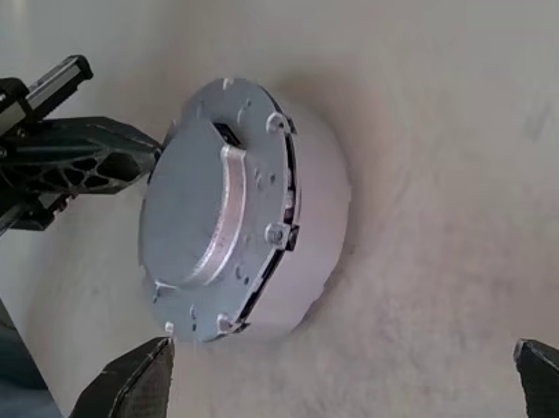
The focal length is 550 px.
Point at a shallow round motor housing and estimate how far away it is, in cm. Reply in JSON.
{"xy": [249, 194], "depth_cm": 17.3}
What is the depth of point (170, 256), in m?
0.192
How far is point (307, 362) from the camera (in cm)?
19.0
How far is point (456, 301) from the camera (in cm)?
15.1
